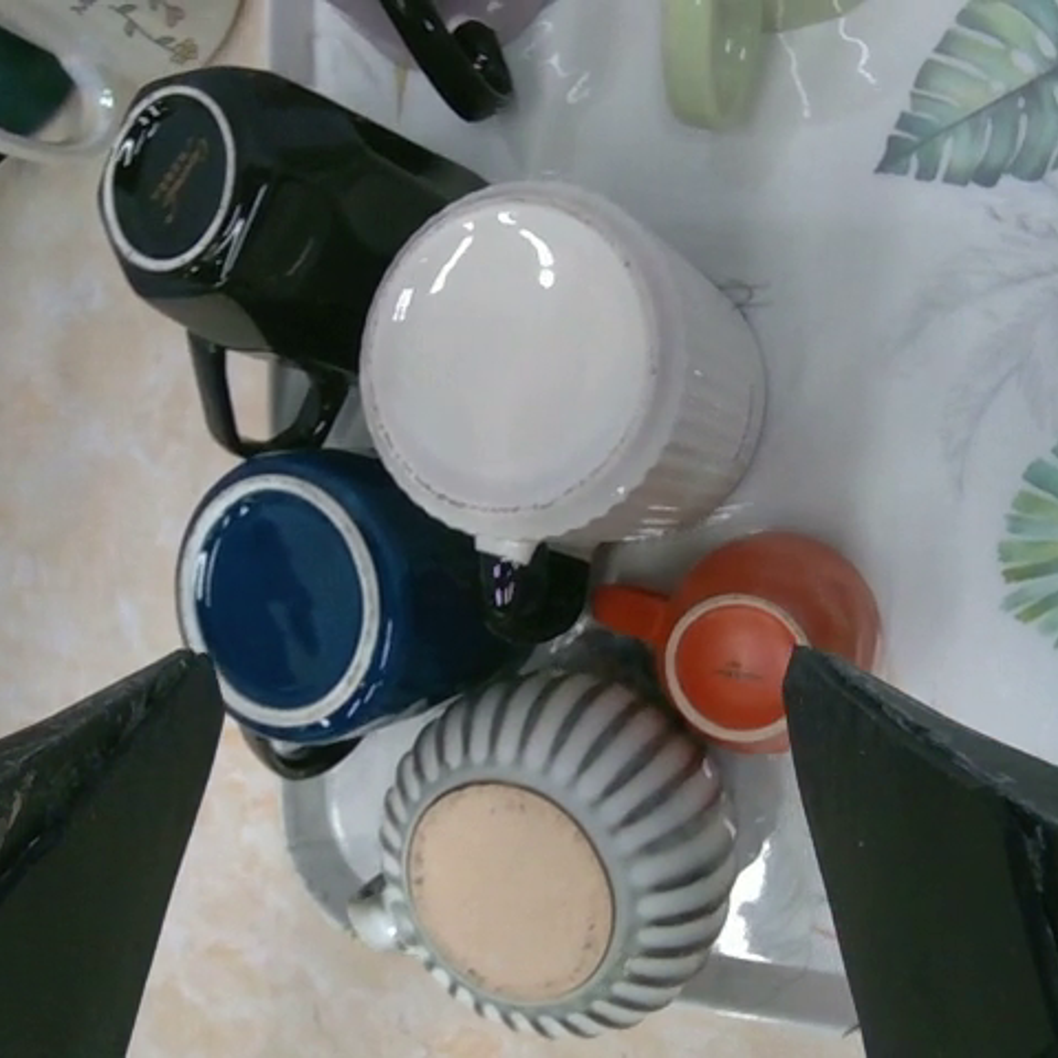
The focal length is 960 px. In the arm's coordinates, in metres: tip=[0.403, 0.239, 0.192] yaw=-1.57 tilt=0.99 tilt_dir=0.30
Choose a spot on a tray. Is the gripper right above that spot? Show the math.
Tray: at (981, 219)
Going straight down, the gripper lands at: (676, 636)
Error right in the image: about 0.077 m
Error up in the image: about 0.118 m
Image right, in the arm's axes = (cos(yaw), sin(yaw)) = (cos(-1.57), sin(-1.57)) = (0.001, -1.000)
Image up, in the arm's axes = (-sin(yaw), cos(yaw)) = (1.000, 0.001)
Move = error right * image right + error up * image up = 0.077 * (0.001, -1.000) + 0.118 * (1.000, 0.001) = (0.118, -0.077) m
Target = tip + move = (0.403, 0.239) + (0.118, -0.077) = (0.521, 0.162) m
Distance to move = sqrt(0.118^2 + (-0.077)^2) = 0.141 m
Lined up (within 0.02 m)? 0.141 >= 0.02, so no
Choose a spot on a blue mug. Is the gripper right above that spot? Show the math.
Blue mug: at (327, 583)
Going straight down, the gripper lands at: (676, 636)
Error right in the image: about -0.087 m
Error up in the image: about 0.013 m
Image right, in the arm's axes = (cos(yaw), sin(yaw)) = (cos(-1.57), sin(-1.57)) = (0.001, -1.000)
Image up, in the arm's axes = (-sin(yaw), cos(yaw)) = (1.000, 0.001)
Move = error right * image right + error up * image up = -0.087 * (0.001, -1.000) + 0.013 * (1.000, 0.001) = (0.013, 0.087) m
Target = tip + move = (0.403, 0.239) + (0.013, 0.087) = (0.416, 0.326) m
Distance to move = sqrt(0.013^2 + 0.087^2) = 0.088 m
Lined up (within 0.02 m)? 0.088 >= 0.02, so no
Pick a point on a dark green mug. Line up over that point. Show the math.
Dark green mug: at (1, 76)
Going straight down, the gripper lands at: (676, 636)
Error right in the image: about -0.287 m
Error up in the image: about 0.221 m
Image right, in the arm's axes = (cos(yaw), sin(yaw)) = (cos(-1.57), sin(-1.57)) = (0.001, -1.000)
Image up, in the arm's axes = (-sin(yaw), cos(yaw)) = (1.000, 0.001)
Move = error right * image right + error up * image up = -0.287 * (0.001, -1.000) + 0.221 * (1.000, 0.001) = (0.221, 0.287) m
Target = tip + move = (0.403, 0.239) + (0.221, 0.287) = (0.624, 0.526) m
Distance to move = sqrt(0.221^2 + 0.287^2) = 0.362 m
Lined up to begin with (within 0.02 m)? 0.362 >= 0.02, so no
